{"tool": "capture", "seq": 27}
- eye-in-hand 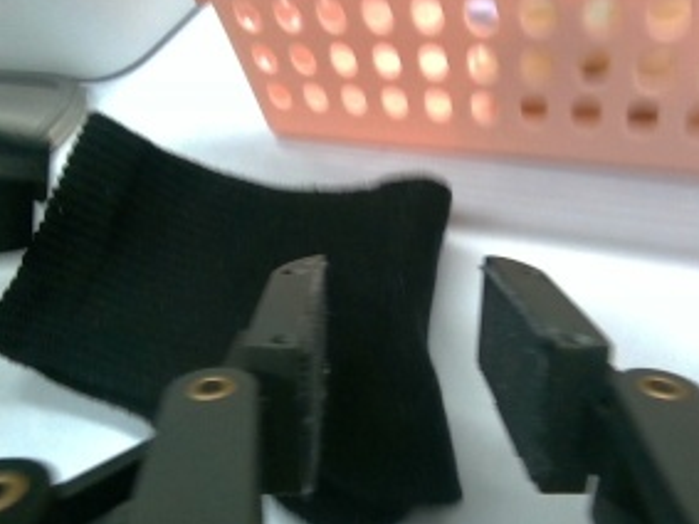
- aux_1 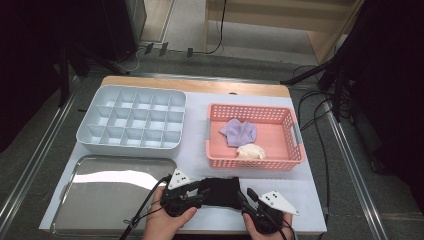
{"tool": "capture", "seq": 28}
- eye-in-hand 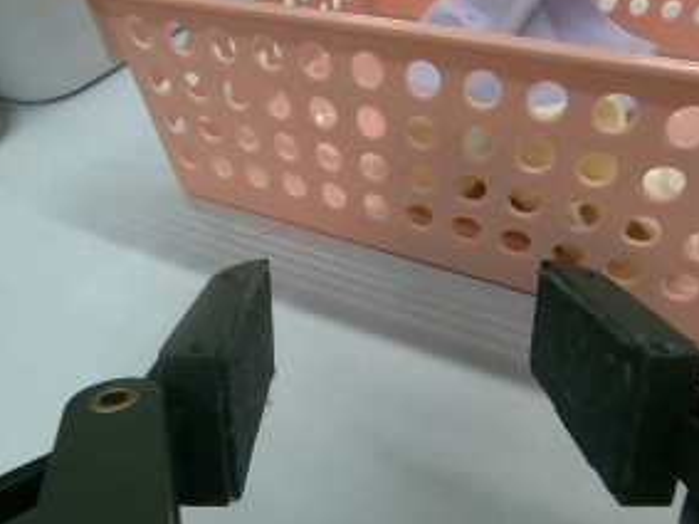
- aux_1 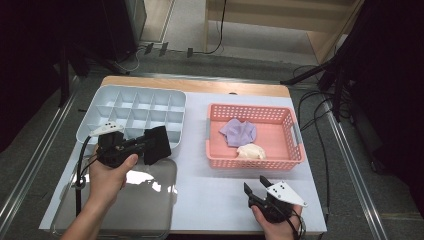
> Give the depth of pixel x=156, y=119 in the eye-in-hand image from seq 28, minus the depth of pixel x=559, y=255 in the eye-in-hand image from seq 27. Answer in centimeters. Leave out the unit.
4
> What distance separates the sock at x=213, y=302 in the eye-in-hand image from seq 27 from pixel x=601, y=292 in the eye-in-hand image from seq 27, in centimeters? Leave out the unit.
11
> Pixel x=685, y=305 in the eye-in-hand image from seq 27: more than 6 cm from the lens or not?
yes
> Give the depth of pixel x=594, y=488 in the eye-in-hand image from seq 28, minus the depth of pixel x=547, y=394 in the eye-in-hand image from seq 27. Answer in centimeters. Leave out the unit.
5
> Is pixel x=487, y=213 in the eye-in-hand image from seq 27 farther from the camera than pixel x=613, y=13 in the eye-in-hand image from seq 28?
no
